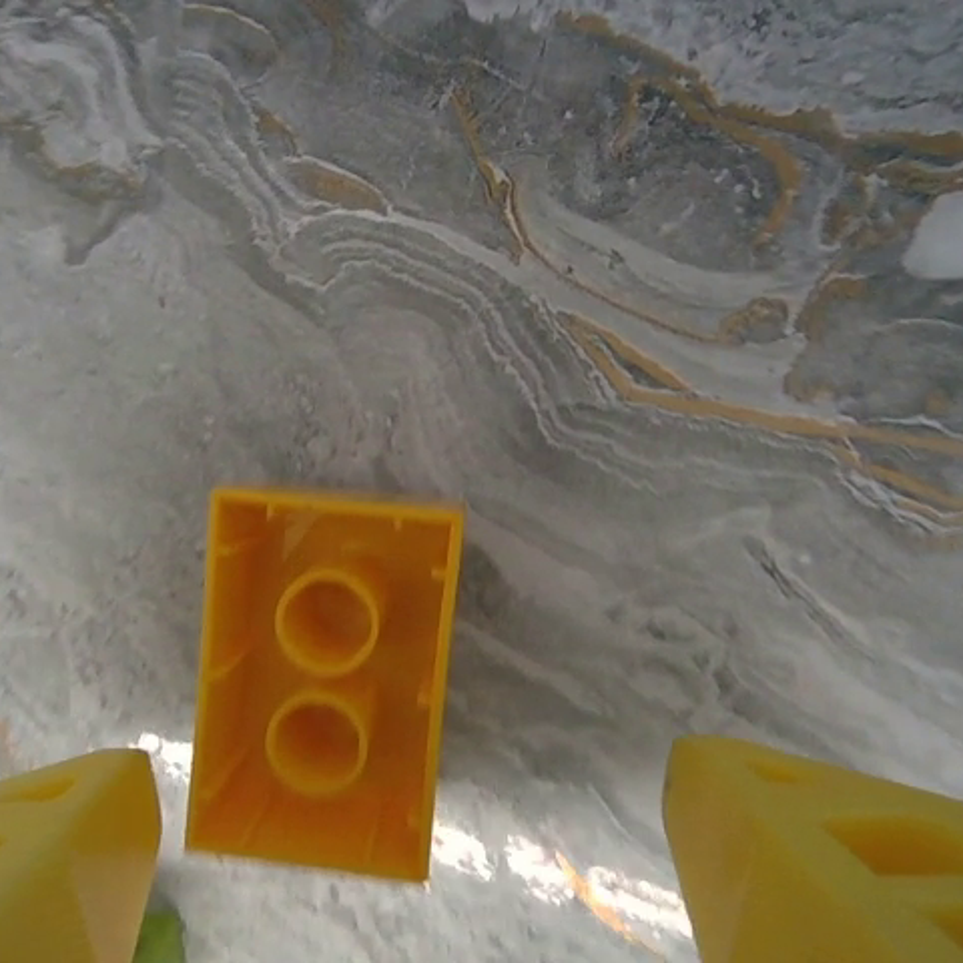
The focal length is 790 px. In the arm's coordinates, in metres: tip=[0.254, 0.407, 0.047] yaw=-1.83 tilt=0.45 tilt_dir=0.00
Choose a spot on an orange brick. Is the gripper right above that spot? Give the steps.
Orange brick: at (328, 711)
Going straight down, the gripper lands at: (420, 745)
Error right in the picture ≈ -0.013 m
Error up in the picture ≈ 0.005 m
Picture right, in the arm's axes = (cos(yaw), sin(yaw)) = (cos(-1.83), sin(-1.83)) = (-0.256, -0.967)
Picture up, in the arm's axes = (-sin(yaw), cos(yaw)) = (0.967, -0.256)
Move = error right × picture right + error up × picture up = -0.013 × (-0.256, -0.967) + 0.005 × (0.967, -0.256) = (0.008, 0.011) m
Target = tip + move = (0.254, 0.407) + (0.008, 0.011) = (0.262, 0.418) m
Length of the move = √(0.008² + 0.011²) = 0.014 m
Lined up (within 0.02 m)? 0.014 < 0.02, so yes
